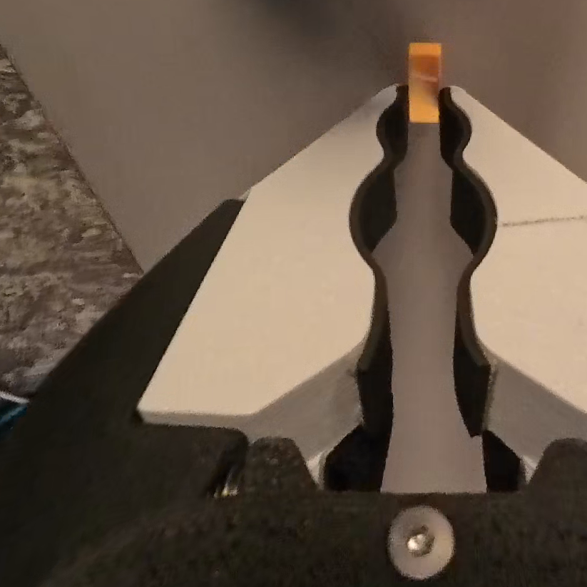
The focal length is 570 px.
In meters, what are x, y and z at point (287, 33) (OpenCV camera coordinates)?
(-0.002, -0.067, 0.141)

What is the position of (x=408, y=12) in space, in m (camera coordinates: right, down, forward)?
(0.029, -0.074, 0.137)

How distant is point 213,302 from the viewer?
3.36 inches

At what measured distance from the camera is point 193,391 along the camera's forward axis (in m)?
0.08

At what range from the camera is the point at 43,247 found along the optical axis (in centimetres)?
29.8

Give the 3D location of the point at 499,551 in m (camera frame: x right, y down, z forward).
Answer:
(0.018, 0.021, 0.054)

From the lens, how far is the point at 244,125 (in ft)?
0.50

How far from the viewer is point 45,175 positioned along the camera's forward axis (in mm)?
300

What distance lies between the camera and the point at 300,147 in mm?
154

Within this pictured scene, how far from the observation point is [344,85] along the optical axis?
14.7 cm

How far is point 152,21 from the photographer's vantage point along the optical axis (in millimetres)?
141

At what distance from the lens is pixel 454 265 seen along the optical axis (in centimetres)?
16.9
